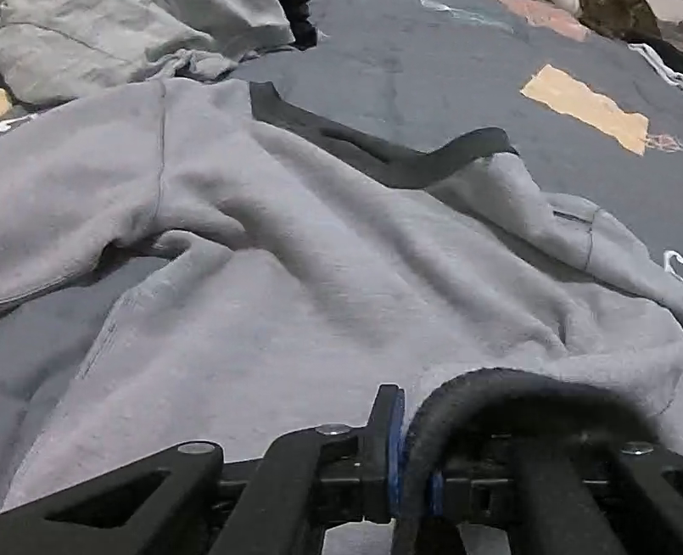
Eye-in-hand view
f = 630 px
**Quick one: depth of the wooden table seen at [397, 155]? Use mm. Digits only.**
Can't see any wooden table.

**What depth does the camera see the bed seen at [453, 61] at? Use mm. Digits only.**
786

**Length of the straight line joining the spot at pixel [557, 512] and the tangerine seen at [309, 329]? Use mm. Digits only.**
No tangerine visible.

